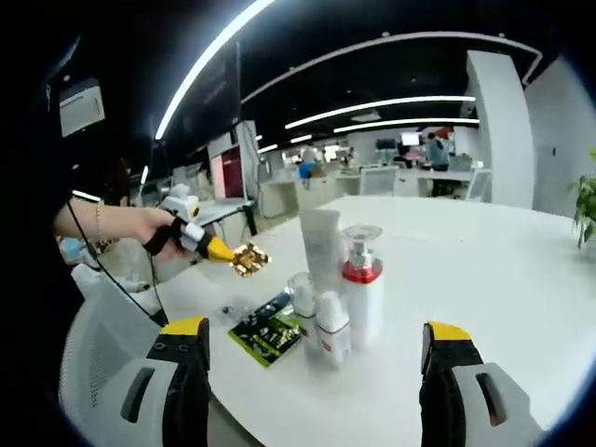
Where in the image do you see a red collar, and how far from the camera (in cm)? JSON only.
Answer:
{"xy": [362, 271], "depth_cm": 18.6}

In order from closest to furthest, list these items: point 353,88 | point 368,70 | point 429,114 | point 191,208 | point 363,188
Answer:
point 191,208, point 363,188, point 368,70, point 353,88, point 429,114

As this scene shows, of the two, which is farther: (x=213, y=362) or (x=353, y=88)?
(x=353, y=88)

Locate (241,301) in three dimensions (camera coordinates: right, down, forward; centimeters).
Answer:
(-14.0, 14.4, 37.0)

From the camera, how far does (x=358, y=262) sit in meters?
0.188

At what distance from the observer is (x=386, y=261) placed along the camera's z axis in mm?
431

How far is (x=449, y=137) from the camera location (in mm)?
3691

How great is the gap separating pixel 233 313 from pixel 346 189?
254.2 centimetres

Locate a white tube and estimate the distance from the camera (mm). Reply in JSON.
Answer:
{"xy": [321, 247], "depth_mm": 214}

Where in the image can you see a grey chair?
(93, 345)

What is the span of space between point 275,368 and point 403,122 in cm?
563.5

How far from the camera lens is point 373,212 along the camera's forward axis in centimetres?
81.9

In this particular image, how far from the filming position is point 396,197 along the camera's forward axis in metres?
1.026

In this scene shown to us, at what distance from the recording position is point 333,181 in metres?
2.740

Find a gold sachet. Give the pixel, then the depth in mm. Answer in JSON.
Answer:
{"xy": [250, 259], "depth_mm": 320}

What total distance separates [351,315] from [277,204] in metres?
3.771

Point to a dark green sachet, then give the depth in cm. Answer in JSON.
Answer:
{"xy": [268, 326], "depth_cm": 28.9}

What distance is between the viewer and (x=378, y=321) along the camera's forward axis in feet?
0.695

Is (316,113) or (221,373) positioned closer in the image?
(221,373)

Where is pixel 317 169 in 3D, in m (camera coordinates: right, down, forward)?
(0.120, -0.999, 3.091)

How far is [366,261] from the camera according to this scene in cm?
18.5

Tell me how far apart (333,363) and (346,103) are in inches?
203.87

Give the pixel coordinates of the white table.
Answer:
[484,279]
